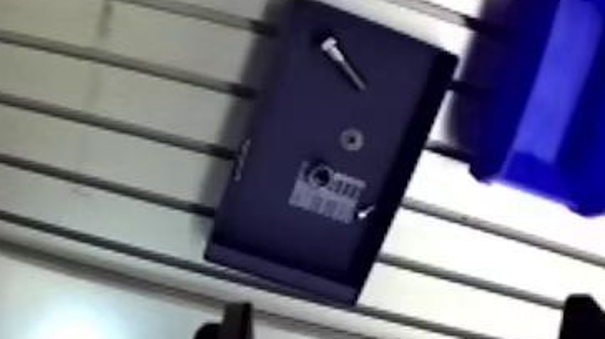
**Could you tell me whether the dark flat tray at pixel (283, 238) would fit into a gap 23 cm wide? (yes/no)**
yes

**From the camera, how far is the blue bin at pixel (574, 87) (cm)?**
46.2 cm

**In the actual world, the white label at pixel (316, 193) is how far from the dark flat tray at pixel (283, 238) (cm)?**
4.5 cm

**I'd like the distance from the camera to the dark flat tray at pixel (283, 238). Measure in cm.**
50.3 cm

